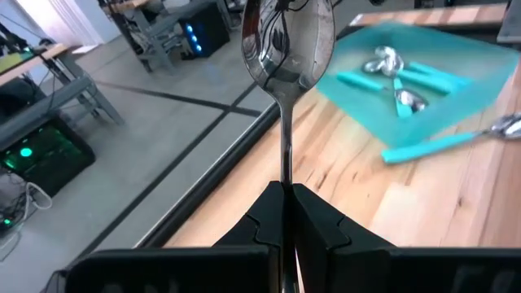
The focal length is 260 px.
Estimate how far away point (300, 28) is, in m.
0.102
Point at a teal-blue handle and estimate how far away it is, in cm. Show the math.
Position in the image: (400, 155)
Edges: (383, 158), (473, 138)
Size in the image = sqrt((473 - 383)**2 + (158 - 138)**2) = 92 px
True size ~ 11.4 cm
Depth = focal length * true size / size in the image = 260 * 11.4 / 92 = 32.2 cm
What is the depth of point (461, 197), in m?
0.290
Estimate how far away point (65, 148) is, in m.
2.137
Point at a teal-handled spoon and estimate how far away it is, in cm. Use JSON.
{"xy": [505, 129], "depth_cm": 32.0}
